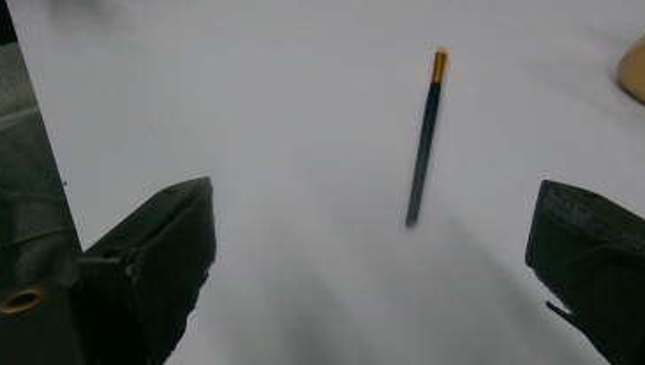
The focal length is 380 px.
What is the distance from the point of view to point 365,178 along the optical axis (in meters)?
0.207

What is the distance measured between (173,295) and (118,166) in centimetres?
17.1

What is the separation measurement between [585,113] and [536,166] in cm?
6.3

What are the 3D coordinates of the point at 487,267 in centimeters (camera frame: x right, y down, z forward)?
(7.5, 3.9, 17.3)

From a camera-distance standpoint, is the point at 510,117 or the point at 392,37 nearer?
the point at 510,117

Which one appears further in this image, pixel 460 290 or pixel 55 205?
pixel 55 205

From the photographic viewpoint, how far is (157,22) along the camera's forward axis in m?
0.314

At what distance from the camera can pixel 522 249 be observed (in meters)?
0.178

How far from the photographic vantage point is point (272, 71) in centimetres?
26.9

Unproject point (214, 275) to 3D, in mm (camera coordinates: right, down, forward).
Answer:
(-49, 42, 175)

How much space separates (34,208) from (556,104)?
327 mm

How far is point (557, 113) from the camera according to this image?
235 millimetres

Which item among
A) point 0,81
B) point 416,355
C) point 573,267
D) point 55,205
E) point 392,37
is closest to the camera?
point 573,267

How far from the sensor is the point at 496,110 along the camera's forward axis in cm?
23.9

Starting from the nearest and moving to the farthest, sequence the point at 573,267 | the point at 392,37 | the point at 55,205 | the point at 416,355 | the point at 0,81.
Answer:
the point at 573,267 → the point at 416,355 → the point at 55,205 → the point at 392,37 → the point at 0,81

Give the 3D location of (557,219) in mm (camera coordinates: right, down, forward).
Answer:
(50, 8, 80)

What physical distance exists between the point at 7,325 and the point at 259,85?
0.222 meters

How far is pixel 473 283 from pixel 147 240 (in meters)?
0.145

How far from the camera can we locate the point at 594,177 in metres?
0.203

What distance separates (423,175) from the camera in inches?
8.17

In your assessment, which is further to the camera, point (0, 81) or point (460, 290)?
point (0, 81)

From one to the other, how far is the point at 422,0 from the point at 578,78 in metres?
0.142

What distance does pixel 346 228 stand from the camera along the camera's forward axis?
0.617ft
